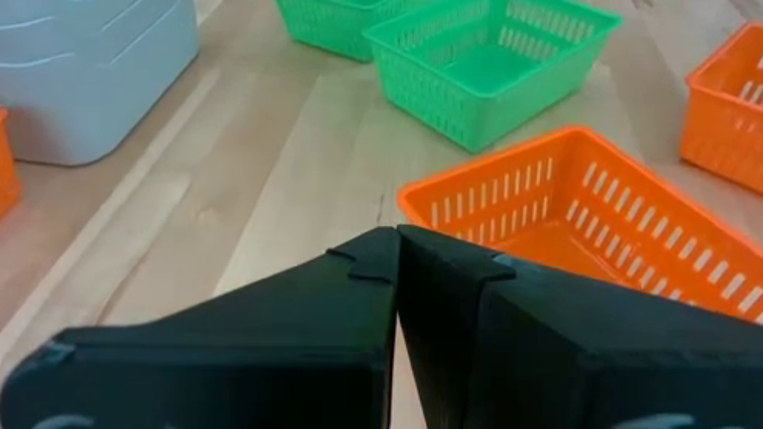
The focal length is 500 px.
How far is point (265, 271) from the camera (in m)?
0.280
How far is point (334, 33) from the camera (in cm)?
43.6
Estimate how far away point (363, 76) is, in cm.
42.9
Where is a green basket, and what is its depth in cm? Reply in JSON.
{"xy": [485, 54], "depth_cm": 45.0}
